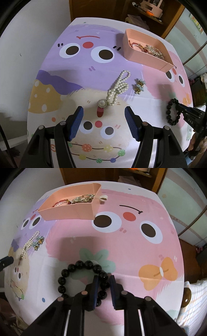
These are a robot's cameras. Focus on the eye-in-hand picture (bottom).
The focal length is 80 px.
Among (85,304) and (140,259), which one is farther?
(140,259)

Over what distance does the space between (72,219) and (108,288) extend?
0.175 metres

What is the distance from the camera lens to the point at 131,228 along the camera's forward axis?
159 millimetres

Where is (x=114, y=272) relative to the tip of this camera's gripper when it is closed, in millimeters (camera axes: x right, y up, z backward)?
(18, 10, -2)

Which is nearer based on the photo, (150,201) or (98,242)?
(98,242)

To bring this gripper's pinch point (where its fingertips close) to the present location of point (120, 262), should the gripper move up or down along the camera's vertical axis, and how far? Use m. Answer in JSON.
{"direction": "up", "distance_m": 0.028}

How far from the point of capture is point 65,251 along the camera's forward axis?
14.5 cm

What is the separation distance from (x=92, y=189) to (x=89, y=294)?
278 millimetres

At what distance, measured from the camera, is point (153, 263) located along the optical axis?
13.5cm

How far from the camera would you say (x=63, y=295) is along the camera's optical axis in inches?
4.33

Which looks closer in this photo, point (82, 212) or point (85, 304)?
point (85, 304)

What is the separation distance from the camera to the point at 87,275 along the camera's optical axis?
0.130 meters

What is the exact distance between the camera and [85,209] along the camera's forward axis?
13.6 centimetres

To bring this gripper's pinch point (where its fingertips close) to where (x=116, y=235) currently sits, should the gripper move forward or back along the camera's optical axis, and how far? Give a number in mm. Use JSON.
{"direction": "forward", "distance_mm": 24}

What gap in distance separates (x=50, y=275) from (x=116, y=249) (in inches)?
5.54

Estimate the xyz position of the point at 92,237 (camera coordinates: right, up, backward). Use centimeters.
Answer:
(-2.1, 3.9, -15.2)

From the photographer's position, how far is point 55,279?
5.02 inches

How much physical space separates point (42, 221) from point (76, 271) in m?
0.209

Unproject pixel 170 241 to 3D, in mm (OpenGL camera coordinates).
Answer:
(174, 41, -151)

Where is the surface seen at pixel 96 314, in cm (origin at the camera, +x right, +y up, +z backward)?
(-1.2, -9.7, -10.9)

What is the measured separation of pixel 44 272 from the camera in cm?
13.1

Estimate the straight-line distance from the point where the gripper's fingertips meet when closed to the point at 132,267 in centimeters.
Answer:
5.3

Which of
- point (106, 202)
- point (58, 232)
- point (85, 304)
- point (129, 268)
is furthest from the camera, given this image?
point (106, 202)

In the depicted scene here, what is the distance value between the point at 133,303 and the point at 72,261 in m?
0.121

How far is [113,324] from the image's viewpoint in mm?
101

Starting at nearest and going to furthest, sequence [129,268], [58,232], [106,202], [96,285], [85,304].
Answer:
[85,304] < [96,285] < [129,268] < [58,232] < [106,202]

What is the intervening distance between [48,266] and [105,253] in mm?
122
